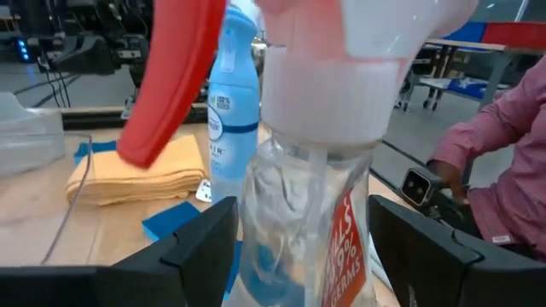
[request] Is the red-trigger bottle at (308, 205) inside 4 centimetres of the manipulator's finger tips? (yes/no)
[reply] yes
